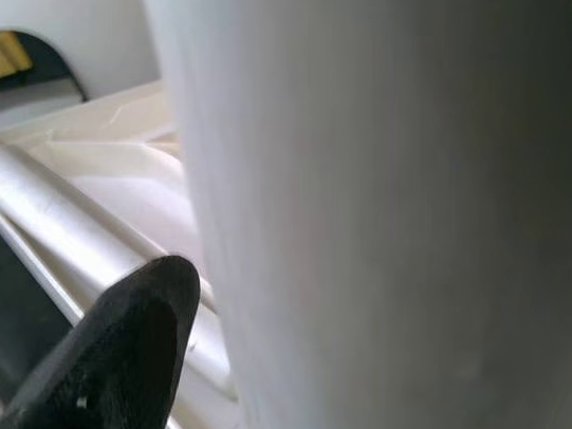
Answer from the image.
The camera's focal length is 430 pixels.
Estimate the true distance between the point at (474,92) and the point at (155,376). (in m) ~0.082 m
Of the point at (474,92) and the point at (144,366), which one is farther from the camera? The point at (474,92)
What's the range from the camera to the point at (568,183)? (in m) ~0.090 m
